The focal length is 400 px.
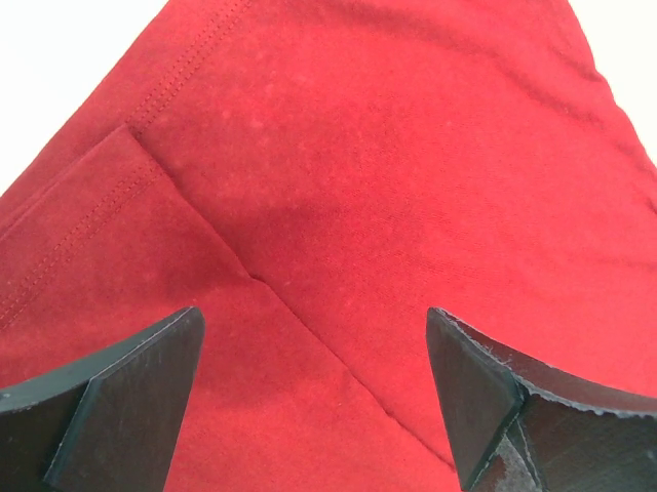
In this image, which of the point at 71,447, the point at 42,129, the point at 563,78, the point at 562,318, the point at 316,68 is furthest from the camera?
the point at 562,318

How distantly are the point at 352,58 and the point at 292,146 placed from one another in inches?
2.11

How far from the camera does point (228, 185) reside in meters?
0.191

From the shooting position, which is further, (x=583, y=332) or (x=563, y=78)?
(x=583, y=332)

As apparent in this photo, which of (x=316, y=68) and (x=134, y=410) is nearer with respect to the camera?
(x=134, y=410)

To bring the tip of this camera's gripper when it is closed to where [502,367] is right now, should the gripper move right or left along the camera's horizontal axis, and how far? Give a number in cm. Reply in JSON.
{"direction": "right", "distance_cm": 4.5}

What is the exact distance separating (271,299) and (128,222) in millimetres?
77

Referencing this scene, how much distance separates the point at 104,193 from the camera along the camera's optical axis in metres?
0.170

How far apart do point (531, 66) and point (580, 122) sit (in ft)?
0.185

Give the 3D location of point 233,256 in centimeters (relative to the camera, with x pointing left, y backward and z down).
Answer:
(5.0, -19.8, 0.4)

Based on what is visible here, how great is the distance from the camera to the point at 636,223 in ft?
0.998

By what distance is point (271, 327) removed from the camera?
21.2cm

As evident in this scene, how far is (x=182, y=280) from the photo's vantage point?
191 mm

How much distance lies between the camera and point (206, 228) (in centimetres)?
18.9

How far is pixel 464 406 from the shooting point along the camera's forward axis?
4.21 inches

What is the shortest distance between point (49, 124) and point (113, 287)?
0.240ft

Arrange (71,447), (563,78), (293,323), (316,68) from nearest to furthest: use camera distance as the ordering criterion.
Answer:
(71,447) < (316,68) < (293,323) < (563,78)

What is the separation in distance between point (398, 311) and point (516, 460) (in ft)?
0.536

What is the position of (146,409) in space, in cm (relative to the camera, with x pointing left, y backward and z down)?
(4.8, -10.2, 4.1)

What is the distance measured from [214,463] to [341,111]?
20.2 centimetres

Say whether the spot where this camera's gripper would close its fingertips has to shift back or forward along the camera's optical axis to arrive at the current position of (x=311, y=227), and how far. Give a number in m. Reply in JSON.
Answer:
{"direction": "forward", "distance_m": 0.062}

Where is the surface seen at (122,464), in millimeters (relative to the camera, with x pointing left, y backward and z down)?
(49, -90, 49)

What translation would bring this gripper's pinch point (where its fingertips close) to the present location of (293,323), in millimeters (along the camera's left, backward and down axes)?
(14, -67, 15)

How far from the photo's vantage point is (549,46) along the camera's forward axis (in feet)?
0.790

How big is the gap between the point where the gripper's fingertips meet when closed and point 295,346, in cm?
7.7

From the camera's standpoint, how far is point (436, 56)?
216 mm

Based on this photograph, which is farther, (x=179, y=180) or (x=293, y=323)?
(x=293, y=323)
